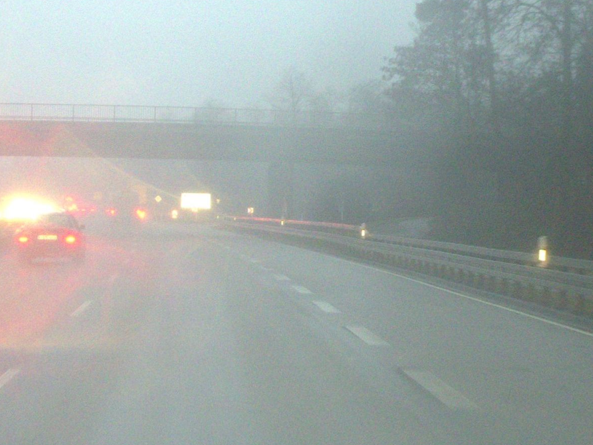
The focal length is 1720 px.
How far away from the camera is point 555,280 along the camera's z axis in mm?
30338

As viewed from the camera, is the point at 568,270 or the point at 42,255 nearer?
the point at 568,270

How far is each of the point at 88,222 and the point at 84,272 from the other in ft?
4.12

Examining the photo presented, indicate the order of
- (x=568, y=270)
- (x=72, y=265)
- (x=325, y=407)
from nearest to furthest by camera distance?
(x=325, y=407), (x=568, y=270), (x=72, y=265)

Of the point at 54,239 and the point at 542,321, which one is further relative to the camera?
the point at 54,239

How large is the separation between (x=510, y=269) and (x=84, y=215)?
53.9 feet

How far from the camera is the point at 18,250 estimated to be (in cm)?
4375

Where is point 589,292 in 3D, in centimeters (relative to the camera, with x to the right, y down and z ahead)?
(510, 122, 3013)

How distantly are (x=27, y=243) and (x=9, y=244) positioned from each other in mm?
465

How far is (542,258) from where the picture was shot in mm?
30366

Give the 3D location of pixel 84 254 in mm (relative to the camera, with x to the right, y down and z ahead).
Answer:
(-5436, 824, 43865)

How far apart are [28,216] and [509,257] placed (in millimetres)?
16971

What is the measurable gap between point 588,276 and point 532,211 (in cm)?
149

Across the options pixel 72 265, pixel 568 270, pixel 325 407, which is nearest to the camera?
pixel 325 407

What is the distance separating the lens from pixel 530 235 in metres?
30.4

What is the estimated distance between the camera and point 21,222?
43748 millimetres

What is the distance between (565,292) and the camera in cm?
3034

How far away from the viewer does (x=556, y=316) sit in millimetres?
30420

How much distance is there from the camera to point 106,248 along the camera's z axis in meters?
44.0

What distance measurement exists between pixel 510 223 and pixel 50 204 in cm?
1666

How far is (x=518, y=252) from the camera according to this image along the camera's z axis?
30.4 meters

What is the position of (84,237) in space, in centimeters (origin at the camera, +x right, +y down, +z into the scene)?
(-545, 39, 4398)
